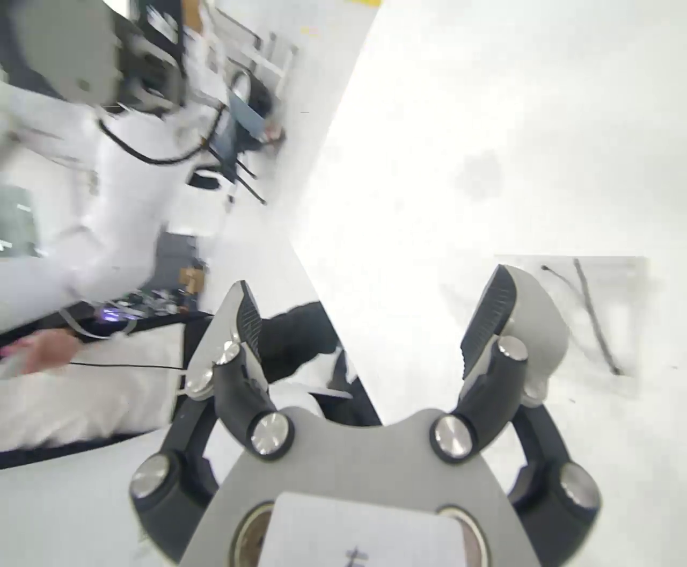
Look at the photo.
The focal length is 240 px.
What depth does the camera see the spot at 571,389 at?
20.1 cm

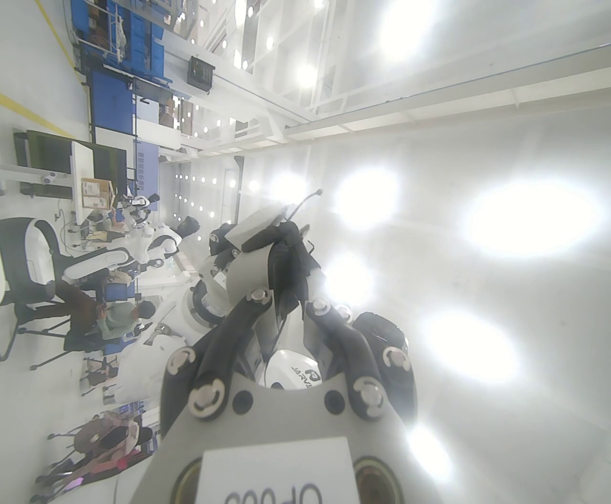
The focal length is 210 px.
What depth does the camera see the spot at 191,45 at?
457.5 cm

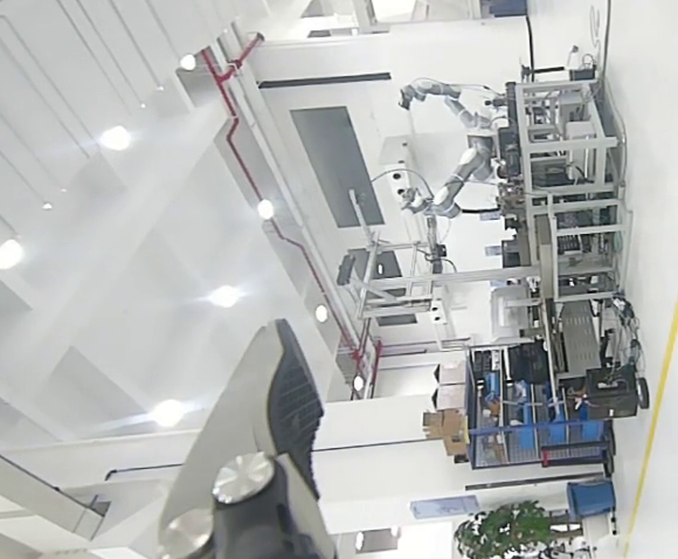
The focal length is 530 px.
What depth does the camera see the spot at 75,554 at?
651.8 cm

